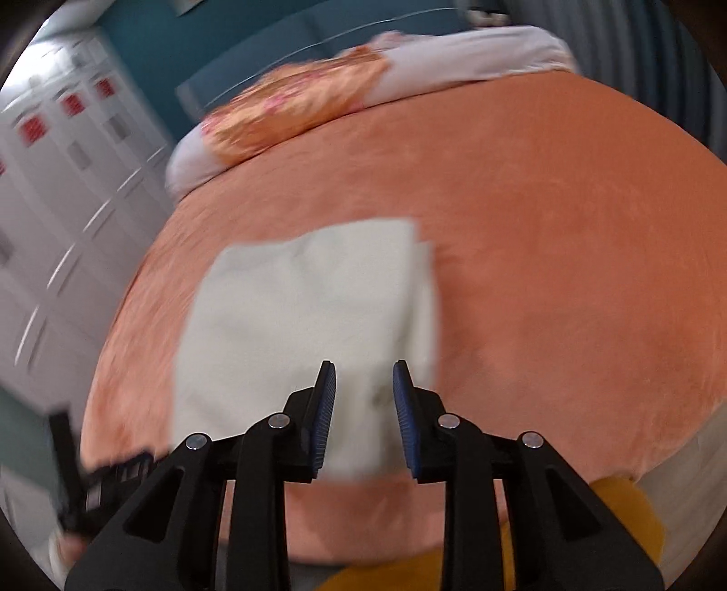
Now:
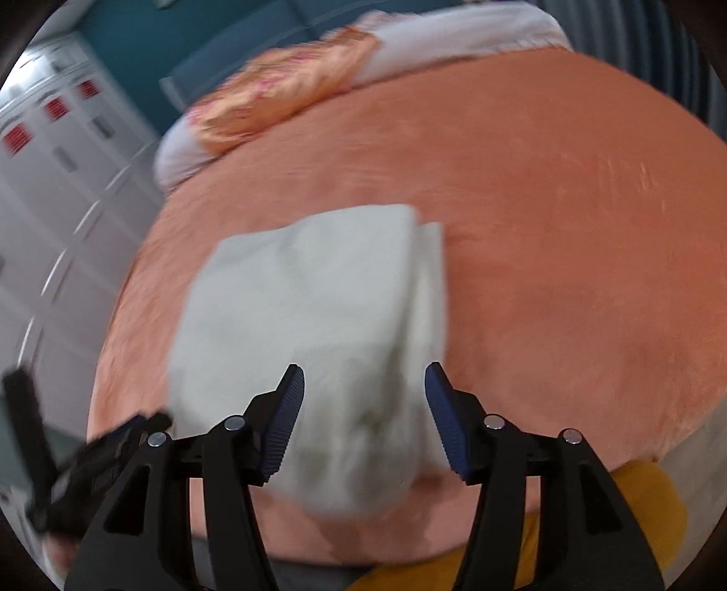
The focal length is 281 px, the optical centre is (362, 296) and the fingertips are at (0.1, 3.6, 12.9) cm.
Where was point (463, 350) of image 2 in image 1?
[453, 359]
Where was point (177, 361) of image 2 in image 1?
[181, 360]
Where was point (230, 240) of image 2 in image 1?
[237, 249]
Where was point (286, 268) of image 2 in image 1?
[287, 276]
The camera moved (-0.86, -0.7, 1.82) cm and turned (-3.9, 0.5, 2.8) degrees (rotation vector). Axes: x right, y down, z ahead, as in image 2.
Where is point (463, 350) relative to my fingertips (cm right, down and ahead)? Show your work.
Same point in image 1: (453, 359)
Lens distortion: too large to triangulate
Depth ≈ 19.5 cm
Right of the camera ≈ 7.5 cm
Down from the camera ≈ 4.0 cm
Offset = (right, down, depth) − fingertips = (7.5, 4.0, 19.5) − (0.1, 3.6, 12.9) = (7.4, 0.4, 6.6) cm
If I closed now, would that point be between the fingertips? no
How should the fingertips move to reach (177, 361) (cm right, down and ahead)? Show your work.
Same point in image 1: (181, 360)
Lens distortion: too large to triangulate
Depth ≈ 21.1 cm
Right of the camera ≈ -17.0 cm
Down from the camera ≈ 6.0 cm
Offset = (right, down, depth) − fingertips = (-17.0, 6.0, 21.1) − (0.1, 3.6, 12.9) = (-17.1, 2.4, 8.2) cm
If I closed now, would that point be between the fingertips? no
